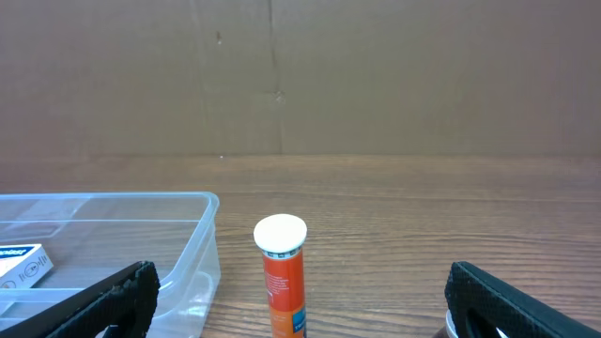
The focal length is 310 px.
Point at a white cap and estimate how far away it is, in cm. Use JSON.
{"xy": [280, 230], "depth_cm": 19.8}
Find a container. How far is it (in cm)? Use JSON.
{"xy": [100, 231], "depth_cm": 36.0}
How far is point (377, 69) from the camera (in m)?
0.549
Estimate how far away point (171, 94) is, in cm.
60.8
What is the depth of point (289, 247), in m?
0.187
